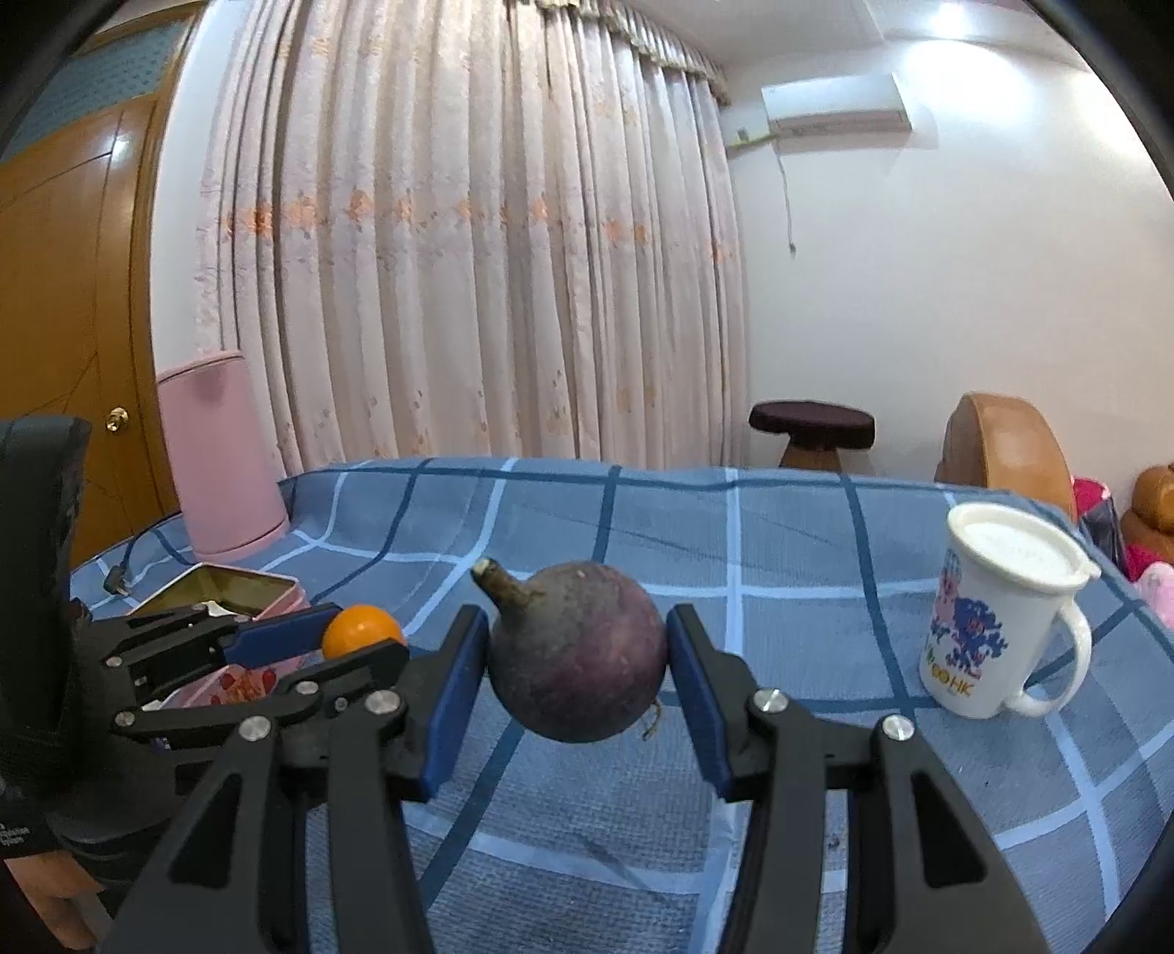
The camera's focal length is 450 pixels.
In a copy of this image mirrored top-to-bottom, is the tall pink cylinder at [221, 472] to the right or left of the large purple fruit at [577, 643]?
left

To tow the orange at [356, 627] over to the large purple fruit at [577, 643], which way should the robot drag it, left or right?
right

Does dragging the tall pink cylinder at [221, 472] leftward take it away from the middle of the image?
yes

